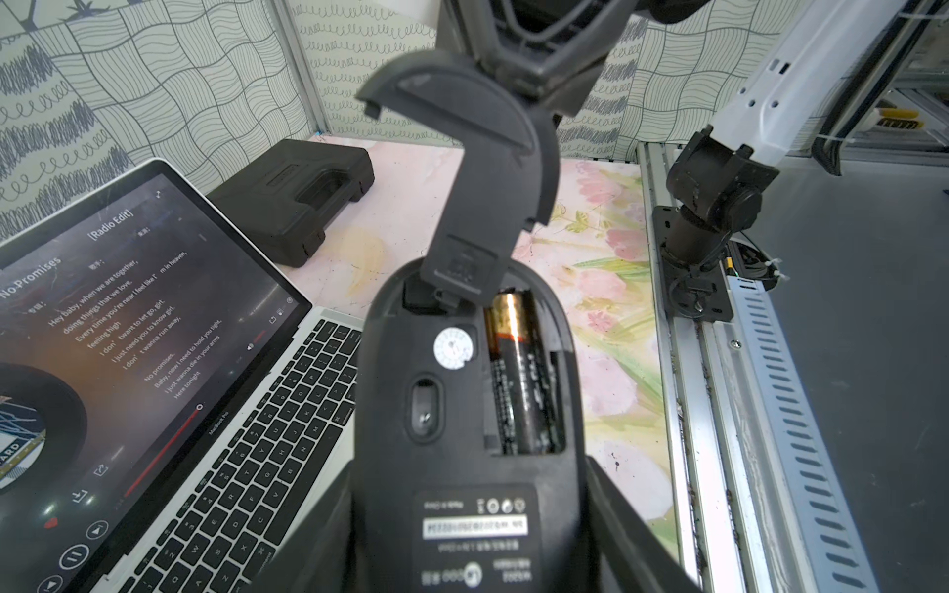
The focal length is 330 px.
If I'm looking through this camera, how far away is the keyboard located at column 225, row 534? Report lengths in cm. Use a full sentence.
The estimated depth of the keyboard located at column 225, row 534 from the camera is 27.7 centimeters.
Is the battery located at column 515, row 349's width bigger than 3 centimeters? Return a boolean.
false
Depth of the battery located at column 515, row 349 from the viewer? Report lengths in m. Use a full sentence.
The battery located at column 515, row 349 lies at roughly 0.086 meters from the camera.
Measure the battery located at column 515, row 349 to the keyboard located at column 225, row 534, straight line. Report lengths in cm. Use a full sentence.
Taking depth into account, the battery located at column 515, row 349 and the keyboard located at column 225, row 534 are 33.7 centimeters apart.
